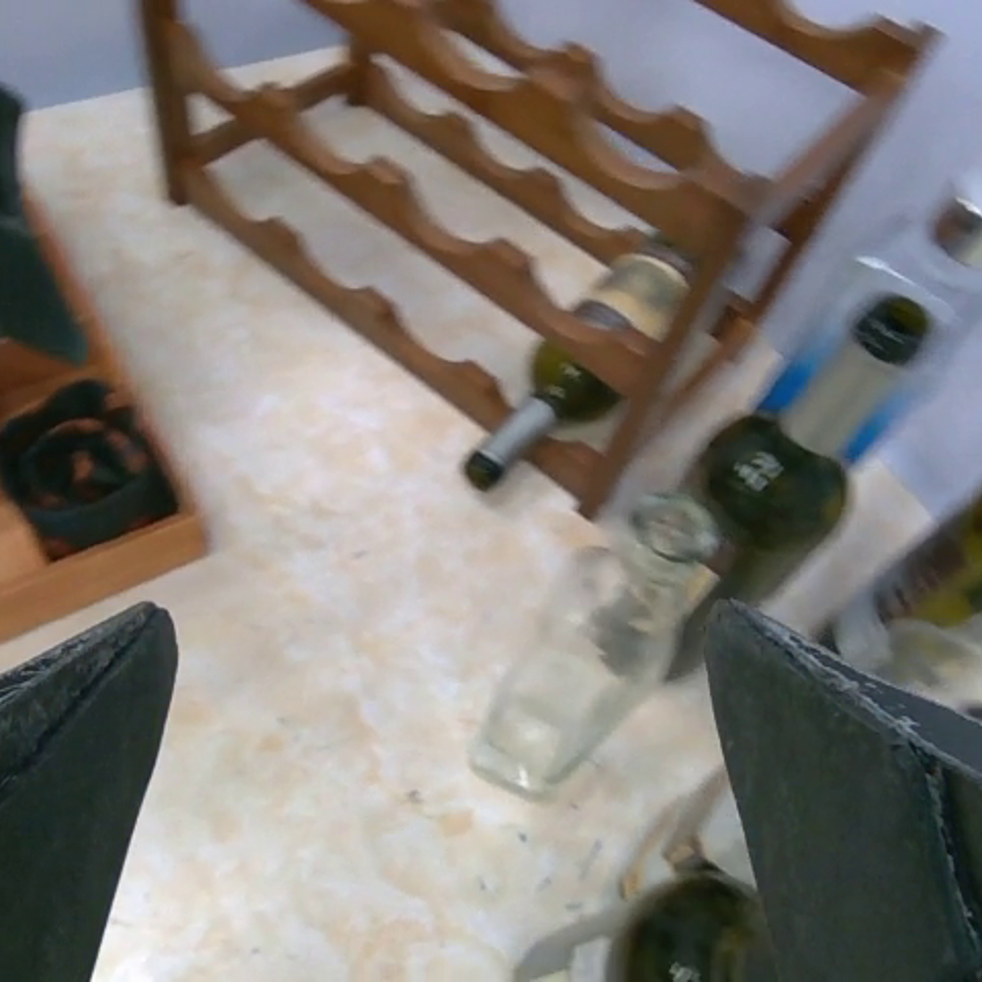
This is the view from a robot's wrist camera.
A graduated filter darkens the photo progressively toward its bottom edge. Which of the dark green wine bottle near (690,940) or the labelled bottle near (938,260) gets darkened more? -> the dark green wine bottle
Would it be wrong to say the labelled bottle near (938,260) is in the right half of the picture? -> no
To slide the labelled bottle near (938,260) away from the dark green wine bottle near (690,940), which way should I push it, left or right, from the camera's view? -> right
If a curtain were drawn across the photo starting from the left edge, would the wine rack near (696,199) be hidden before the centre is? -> no
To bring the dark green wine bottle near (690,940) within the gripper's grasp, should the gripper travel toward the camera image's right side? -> yes
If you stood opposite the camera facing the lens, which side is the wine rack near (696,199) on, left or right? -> left
